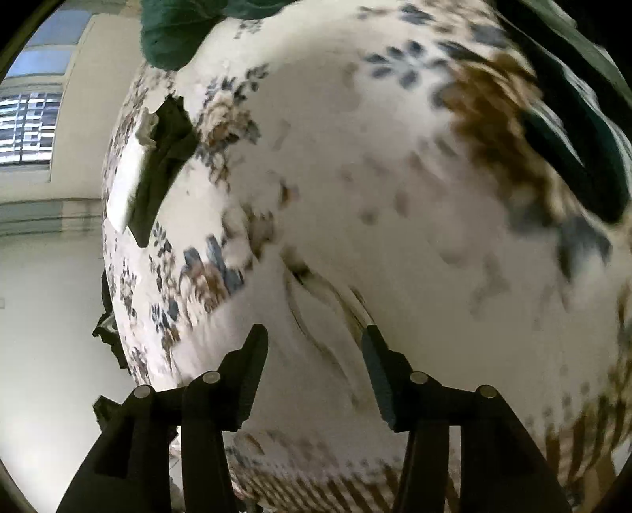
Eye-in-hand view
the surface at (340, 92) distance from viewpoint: 20.6 cm.
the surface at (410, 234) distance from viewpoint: 18.3 cm.
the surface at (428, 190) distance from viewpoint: 17.3 cm.
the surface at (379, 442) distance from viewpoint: 19.9 cm.
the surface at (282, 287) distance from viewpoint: 25.5 cm.
